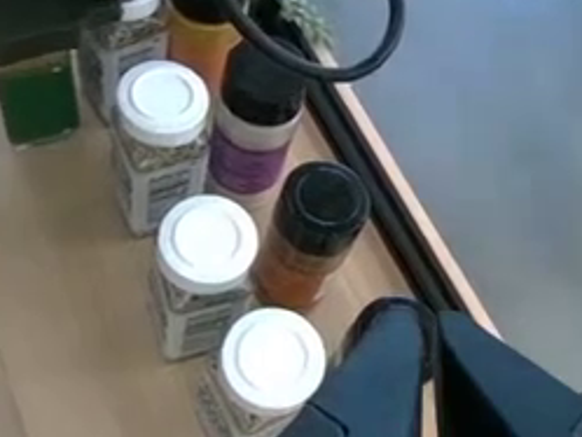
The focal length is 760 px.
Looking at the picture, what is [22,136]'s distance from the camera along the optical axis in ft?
1.489

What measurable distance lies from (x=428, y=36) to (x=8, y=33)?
62.39 inches

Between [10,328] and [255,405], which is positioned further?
[10,328]

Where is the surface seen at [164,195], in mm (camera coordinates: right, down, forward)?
(-67, -13, 417)

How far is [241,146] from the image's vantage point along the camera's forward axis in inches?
16.27

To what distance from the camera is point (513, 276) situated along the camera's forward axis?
1477 millimetres

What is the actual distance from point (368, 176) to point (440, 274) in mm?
90

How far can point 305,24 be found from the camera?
0.589 metres

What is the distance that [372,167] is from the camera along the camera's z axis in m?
0.549

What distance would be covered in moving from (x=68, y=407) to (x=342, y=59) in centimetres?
137.7

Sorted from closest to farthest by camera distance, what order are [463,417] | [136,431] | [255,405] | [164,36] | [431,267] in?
[463,417]
[255,405]
[136,431]
[164,36]
[431,267]

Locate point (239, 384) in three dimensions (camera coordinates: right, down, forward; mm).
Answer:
(-20, 68, 315)

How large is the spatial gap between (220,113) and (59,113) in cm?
11.1

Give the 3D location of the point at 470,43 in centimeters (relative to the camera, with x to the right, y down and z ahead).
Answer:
(43.4, -42.0, 178.0)

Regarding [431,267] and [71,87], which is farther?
[431,267]

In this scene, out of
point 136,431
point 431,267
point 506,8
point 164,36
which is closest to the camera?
point 136,431

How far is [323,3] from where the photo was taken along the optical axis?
5.774ft

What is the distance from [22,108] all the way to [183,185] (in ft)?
0.330

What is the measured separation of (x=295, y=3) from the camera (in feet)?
1.884

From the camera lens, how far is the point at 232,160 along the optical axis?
42.6 cm

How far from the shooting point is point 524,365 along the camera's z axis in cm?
8.3

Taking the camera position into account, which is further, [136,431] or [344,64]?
[344,64]

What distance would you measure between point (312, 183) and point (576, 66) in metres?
1.638
